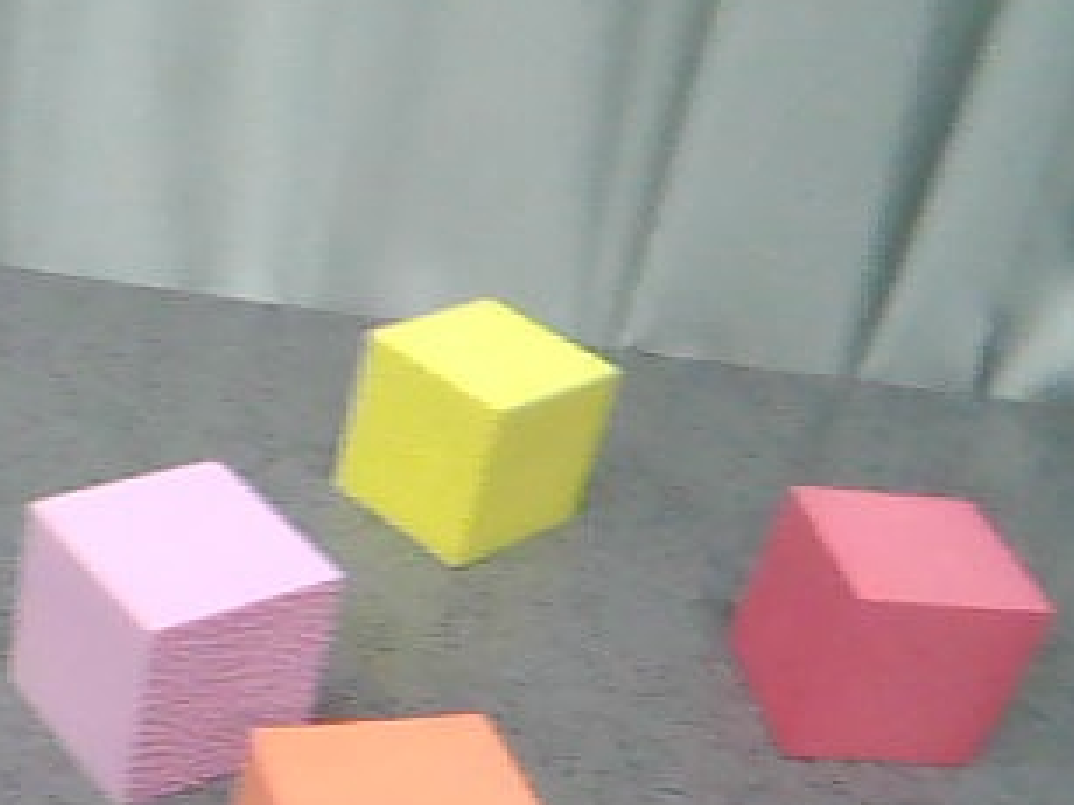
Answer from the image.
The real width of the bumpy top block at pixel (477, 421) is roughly 3.3 in.
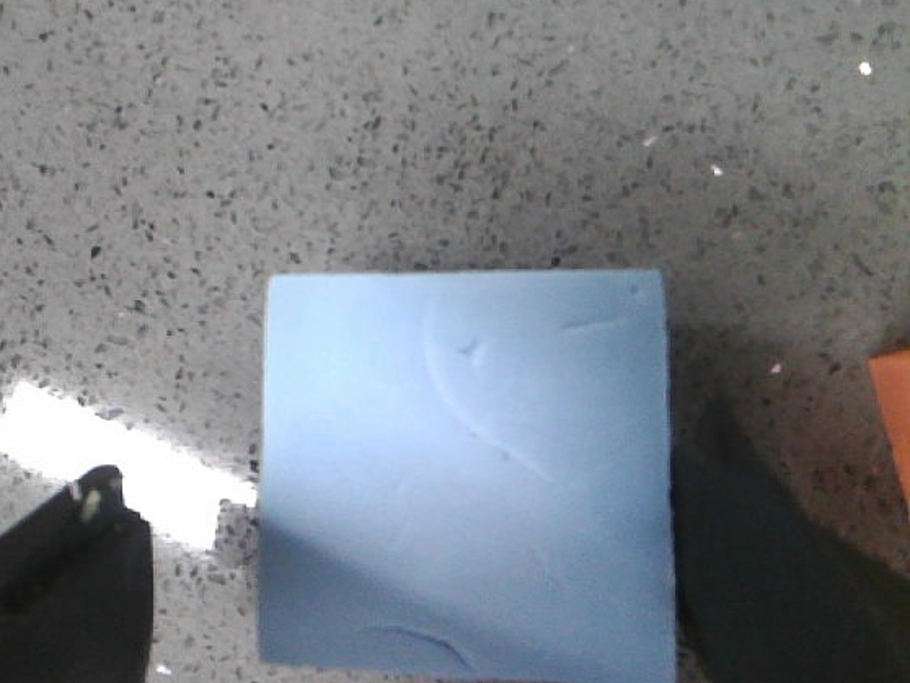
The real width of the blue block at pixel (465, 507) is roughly 2.3 in.
